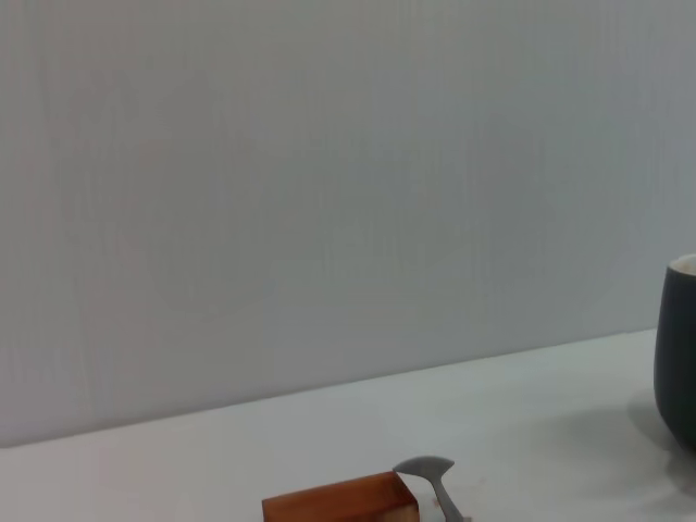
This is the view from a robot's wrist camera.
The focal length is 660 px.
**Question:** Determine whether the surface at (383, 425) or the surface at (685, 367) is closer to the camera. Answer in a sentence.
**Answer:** Between the surface at (383, 425) and the surface at (685, 367), the one that comes first in depth is the surface at (685, 367).

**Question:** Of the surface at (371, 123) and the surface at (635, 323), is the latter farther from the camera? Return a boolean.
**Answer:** True

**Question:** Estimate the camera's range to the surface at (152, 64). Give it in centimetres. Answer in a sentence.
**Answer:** The distance between the lens and the surface at (152, 64) is 39.4 cm.

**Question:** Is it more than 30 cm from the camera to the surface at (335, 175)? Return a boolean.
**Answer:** True

